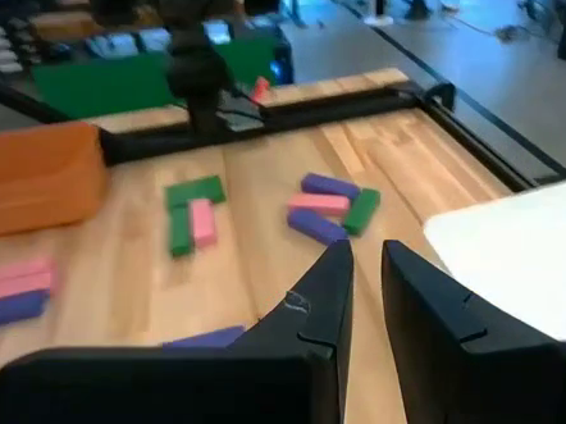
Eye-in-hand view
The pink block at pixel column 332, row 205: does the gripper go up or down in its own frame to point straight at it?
down
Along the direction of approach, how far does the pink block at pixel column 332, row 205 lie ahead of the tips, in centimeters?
37 cm
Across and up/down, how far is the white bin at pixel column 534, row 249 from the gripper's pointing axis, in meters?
right: 0.20 m; down: 0.16 m
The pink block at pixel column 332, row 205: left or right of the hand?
left
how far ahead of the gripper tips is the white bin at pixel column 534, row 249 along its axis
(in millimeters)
299 mm
